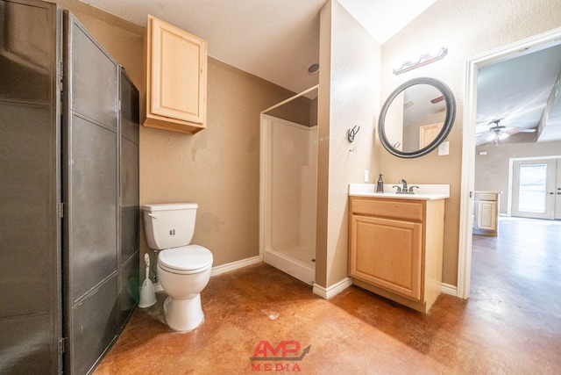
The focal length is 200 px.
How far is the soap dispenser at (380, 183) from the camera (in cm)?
202.7
